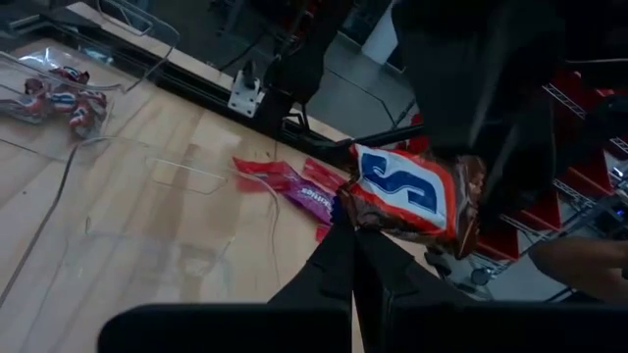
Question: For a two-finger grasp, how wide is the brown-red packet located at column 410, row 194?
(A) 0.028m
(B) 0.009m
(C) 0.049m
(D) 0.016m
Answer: A

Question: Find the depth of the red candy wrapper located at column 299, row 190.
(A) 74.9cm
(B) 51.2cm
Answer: B

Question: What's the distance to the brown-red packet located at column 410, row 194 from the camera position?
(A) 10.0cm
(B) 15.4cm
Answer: A

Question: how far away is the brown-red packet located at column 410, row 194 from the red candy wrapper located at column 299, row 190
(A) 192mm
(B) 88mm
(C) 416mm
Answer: C

